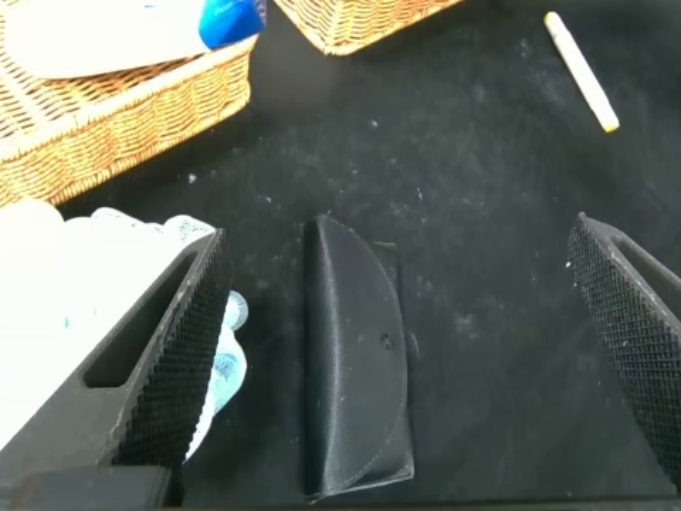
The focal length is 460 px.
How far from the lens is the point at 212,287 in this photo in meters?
0.11

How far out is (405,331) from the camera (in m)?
0.33

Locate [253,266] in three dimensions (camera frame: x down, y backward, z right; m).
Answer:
(0.007, -0.324, -0.060)

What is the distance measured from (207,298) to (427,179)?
1.012 ft

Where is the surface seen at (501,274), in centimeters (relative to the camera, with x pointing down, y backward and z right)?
(1.6, -36.6, 13.1)

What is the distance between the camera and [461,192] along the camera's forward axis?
390 millimetres

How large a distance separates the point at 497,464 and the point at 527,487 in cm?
2.5

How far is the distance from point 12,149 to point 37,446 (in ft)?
0.80

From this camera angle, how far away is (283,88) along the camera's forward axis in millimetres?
391

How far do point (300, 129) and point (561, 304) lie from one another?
0.846 ft

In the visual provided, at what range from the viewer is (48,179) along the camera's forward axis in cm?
28.8

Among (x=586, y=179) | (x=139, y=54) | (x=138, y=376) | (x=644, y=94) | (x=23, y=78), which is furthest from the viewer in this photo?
(x=644, y=94)

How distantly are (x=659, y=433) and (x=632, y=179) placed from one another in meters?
0.44

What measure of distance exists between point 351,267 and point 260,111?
0.16m

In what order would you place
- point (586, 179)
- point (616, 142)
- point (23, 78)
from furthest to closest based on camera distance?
point (616, 142)
point (586, 179)
point (23, 78)

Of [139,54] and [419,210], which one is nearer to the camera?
[139,54]

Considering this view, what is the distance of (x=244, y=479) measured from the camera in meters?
0.27

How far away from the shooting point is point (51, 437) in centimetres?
6.8

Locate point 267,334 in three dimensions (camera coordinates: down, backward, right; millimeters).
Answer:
(52, -307, -48)

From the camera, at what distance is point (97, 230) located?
233mm

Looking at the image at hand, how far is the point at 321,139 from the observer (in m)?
0.38

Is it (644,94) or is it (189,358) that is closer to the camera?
(189,358)

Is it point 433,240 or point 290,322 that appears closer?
point 290,322
